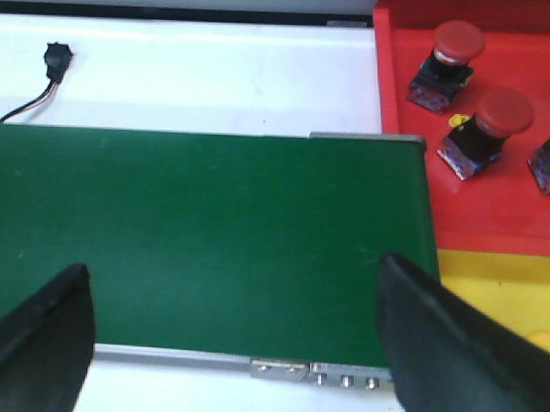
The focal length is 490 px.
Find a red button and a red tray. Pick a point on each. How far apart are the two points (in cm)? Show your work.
Red button: at (458, 40), depth ≈ 36.7 cm
Red tray: at (495, 211), depth ≈ 37.9 cm
Offset in the image plane ≈ 13.3 cm
Depth offset = 37.9 − 36.7 = 1.2 cm
Total distance = √(offset in the image plane² + depth offset²) = √(13.3² + 1.2²) = 13.4 cm
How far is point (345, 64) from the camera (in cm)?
46.0
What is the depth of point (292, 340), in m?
0.276
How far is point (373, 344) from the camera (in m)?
0.274
